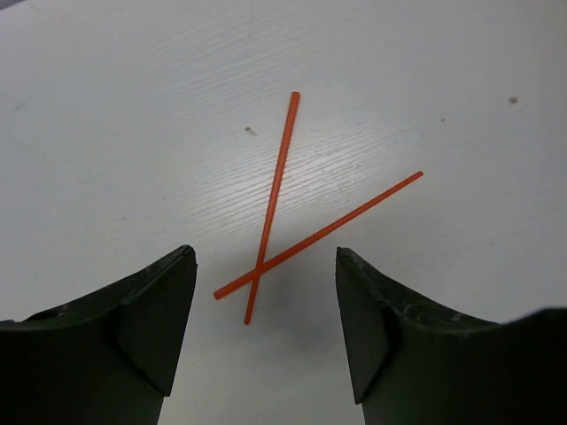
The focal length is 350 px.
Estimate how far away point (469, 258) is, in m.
0.270
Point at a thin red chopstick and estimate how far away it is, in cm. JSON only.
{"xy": [227, 289], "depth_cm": 28.2}
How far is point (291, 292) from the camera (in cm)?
27.9
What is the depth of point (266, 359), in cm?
28.1
